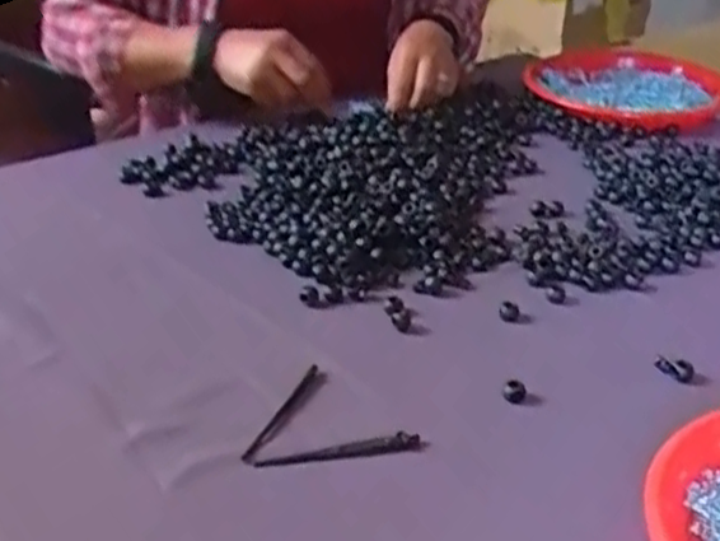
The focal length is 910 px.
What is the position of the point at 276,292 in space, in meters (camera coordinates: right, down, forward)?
(-0.067, 0.017, 0.733)

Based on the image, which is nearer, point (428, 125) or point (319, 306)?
point (319, 306)

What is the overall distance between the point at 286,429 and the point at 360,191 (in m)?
0.302

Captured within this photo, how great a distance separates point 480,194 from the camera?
88.4cm

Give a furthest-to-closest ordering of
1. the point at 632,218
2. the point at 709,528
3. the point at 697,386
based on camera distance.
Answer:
the point at 632,218 > the point at 697,386 > the point at 709,528

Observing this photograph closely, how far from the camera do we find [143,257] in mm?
947

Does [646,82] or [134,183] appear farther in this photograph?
[646,82]

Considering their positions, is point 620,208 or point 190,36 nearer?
point 620,208

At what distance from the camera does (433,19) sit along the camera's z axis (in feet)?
3.520

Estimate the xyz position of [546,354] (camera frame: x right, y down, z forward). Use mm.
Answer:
(136, 61, 663)

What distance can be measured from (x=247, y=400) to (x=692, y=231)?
0.436 meters

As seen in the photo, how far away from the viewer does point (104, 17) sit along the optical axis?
0.994 meters

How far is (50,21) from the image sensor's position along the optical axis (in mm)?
1062

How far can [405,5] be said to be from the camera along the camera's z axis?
1.164 m

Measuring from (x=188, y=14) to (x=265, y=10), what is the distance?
0.090 metres

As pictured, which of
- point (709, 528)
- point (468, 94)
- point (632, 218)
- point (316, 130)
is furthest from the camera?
point (468, 94)

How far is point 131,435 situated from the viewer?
0.586 meters

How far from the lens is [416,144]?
930 mm

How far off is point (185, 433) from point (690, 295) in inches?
16.01

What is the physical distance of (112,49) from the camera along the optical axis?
3.386 ft

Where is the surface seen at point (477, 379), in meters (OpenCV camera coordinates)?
(0.082, 0.077, 0.638)

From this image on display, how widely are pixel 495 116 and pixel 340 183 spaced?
0.875 feet

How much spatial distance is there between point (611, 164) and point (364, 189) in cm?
27.5
